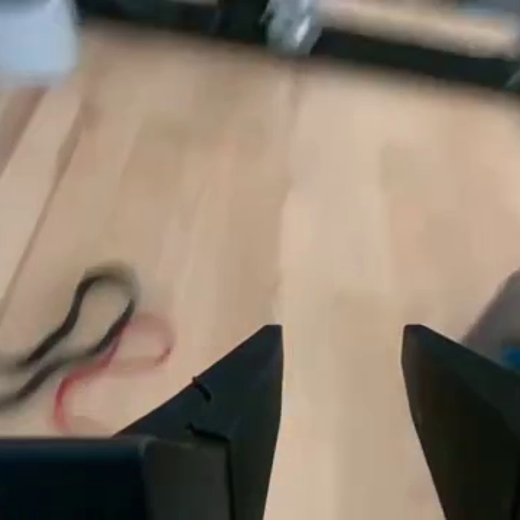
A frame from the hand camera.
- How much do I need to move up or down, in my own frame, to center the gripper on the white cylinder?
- Up: 10.0 cm
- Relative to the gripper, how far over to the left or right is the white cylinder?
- Left: 25.4 cm
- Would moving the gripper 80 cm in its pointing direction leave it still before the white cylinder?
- No
